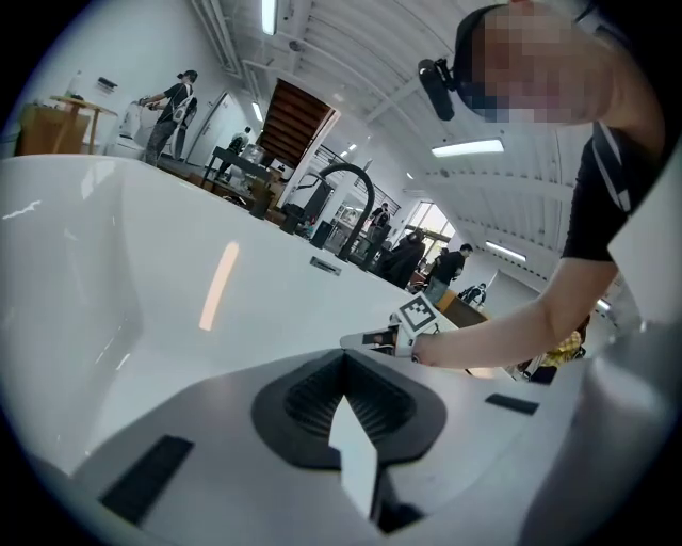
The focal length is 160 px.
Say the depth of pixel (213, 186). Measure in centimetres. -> 203 centimetres.
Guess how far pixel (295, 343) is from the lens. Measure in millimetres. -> 548 millimetres from the camera.
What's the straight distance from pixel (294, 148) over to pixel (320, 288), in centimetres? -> Somewhere around 454 centimetres.
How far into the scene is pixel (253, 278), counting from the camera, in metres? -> Looks like 0.43 metres.
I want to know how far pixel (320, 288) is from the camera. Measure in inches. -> It's roughly 21 inches from the lens.
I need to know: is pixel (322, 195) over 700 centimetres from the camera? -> Nope.
